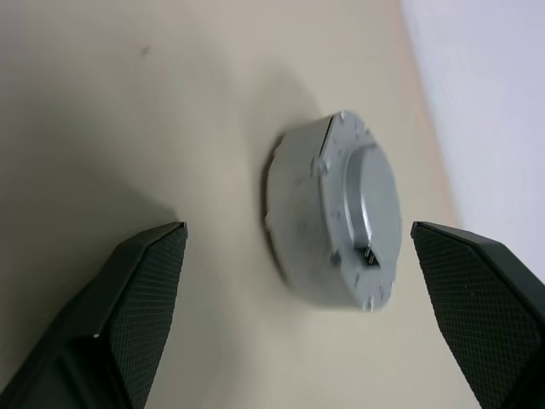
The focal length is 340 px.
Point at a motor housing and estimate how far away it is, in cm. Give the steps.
Position in the image: (294, 221)
Edges: (330, 305), (337, 112)
Size in pixels = sqrt((337 - 330)^2 + (305 - 112)^2) = 193 px
True size ≈ 7.8 cm
Distance from the camera = focal length * true size / size in pixels = 340 * 7.8 / 193 = 13.7 cm
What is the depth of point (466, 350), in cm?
7.5
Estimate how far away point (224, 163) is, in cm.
12.7
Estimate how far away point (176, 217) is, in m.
0.105
